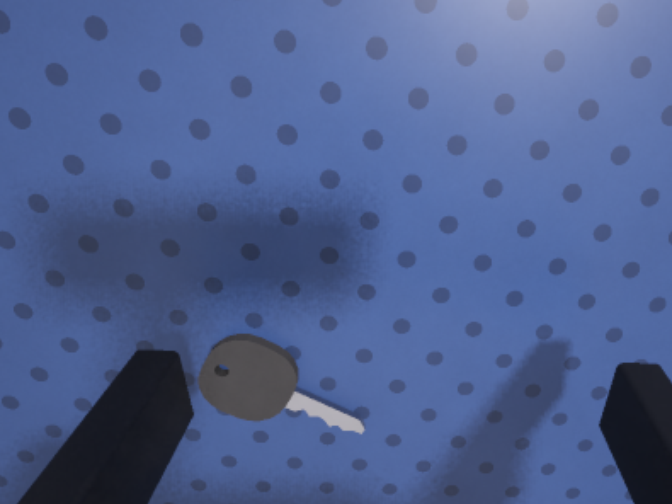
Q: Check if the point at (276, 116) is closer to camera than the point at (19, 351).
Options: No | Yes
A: Yes
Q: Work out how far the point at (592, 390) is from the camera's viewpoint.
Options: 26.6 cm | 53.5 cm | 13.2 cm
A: 13.2 cm
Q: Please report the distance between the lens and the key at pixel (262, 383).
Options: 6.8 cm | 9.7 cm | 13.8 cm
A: 13.8 cm
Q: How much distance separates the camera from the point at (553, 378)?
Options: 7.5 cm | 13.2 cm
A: 13.2 cm
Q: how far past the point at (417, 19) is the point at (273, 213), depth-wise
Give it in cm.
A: 2.1 cm
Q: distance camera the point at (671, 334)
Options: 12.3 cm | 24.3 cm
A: 12.3 cm
